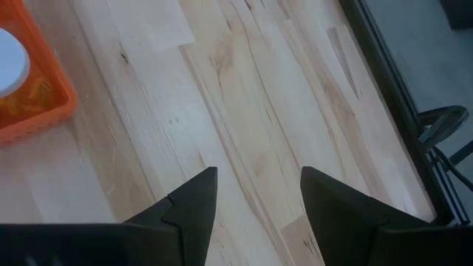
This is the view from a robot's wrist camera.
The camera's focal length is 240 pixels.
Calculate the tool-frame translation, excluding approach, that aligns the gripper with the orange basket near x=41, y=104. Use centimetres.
13.6 centimetres left and 2.0 centimetres up
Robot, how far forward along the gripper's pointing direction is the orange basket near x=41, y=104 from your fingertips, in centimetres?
about 5.2 centimetres
